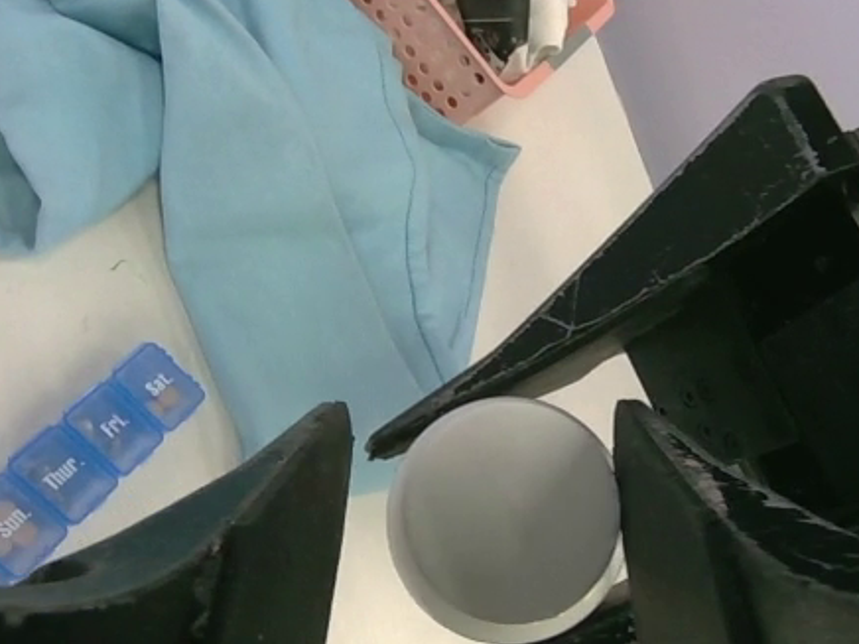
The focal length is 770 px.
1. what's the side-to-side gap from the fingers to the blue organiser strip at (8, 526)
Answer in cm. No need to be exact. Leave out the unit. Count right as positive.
-19
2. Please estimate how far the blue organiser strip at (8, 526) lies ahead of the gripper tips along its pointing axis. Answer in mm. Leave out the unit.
52
